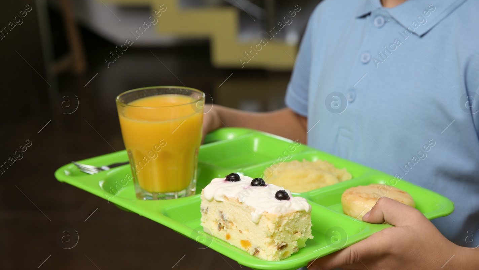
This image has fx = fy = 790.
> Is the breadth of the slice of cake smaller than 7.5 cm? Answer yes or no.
yes
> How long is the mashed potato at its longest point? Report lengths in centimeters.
8.1 cm
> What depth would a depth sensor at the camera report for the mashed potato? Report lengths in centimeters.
72.9 cm
